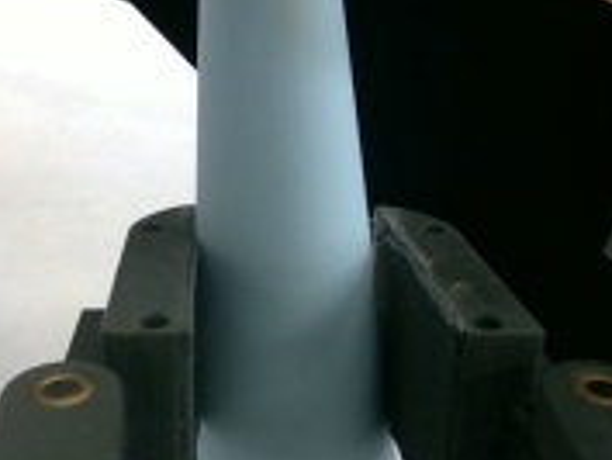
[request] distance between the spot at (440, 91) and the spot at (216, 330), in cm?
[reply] Around 92.7 cm.
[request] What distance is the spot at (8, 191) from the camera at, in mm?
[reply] Around 264 mm.
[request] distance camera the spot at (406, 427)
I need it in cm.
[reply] Around 9.3 cm.
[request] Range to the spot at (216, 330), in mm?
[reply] Around 95 mm.
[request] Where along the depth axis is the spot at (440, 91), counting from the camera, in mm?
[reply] Around 983 mm.
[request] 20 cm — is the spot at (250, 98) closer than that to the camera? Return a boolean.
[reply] True
